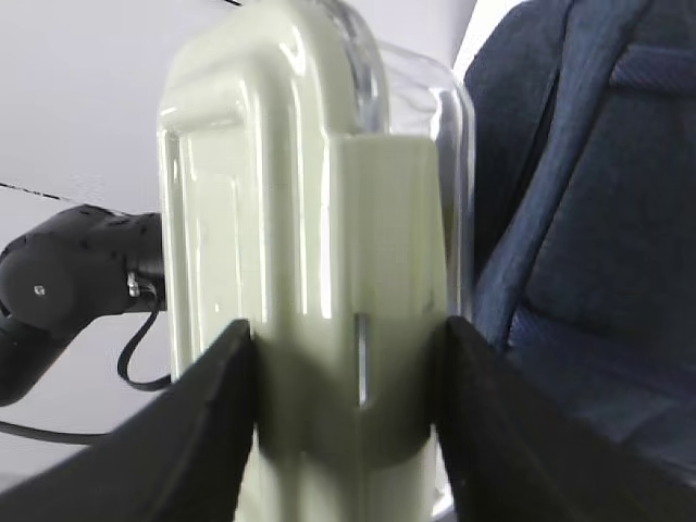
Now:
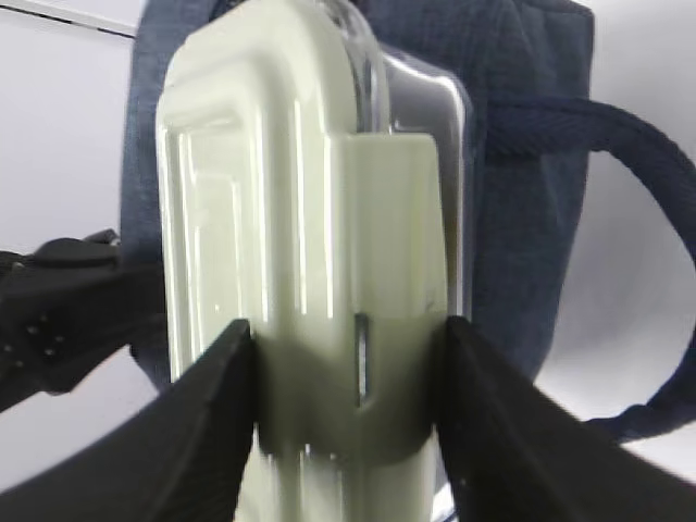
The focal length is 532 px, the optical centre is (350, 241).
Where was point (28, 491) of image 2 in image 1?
on the gripper
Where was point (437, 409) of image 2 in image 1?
on the gripper
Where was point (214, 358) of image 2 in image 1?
on the gripper
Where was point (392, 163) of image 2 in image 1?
moved
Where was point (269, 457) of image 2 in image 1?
moved
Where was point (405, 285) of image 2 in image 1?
moved
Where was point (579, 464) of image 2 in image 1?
on the gripper
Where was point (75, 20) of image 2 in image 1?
out of view
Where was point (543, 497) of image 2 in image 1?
on the gripper
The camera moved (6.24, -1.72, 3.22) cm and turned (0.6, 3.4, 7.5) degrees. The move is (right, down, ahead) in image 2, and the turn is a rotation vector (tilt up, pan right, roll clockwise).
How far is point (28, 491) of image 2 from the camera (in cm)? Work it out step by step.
Match in image 1: it moves with the camera, so can't triangulate
Depth ~ 6.1 cm
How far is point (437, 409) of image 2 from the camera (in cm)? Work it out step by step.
Match in image 1: it moves with the camera, so can't triangulate
Depth ~ 11.0 cm
